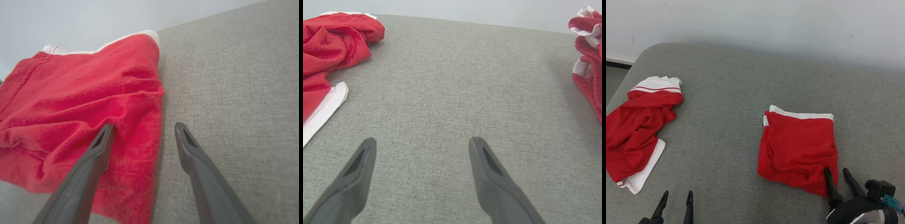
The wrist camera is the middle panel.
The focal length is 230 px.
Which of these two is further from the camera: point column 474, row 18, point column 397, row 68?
Point column 474, row 18
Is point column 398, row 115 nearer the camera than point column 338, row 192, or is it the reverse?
Point column 338, row 192
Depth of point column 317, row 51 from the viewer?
22.8 cm
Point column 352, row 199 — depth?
7.5 cm
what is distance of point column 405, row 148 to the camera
18.9 cm
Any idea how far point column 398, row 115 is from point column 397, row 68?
8.2 cm
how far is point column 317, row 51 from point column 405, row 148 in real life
14.1 cm
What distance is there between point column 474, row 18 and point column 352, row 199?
62.5 cm
